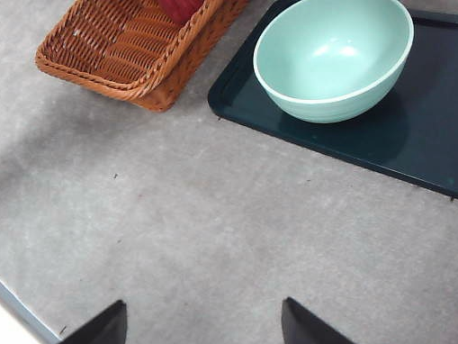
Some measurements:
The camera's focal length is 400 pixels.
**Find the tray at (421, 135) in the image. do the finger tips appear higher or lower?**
Lower

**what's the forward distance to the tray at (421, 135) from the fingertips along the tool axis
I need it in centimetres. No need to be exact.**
About 21 cm

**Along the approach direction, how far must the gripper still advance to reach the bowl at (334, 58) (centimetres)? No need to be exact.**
About 29 cm

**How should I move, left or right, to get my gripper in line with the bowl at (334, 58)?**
Right

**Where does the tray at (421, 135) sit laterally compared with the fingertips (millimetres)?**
Right 170 mm

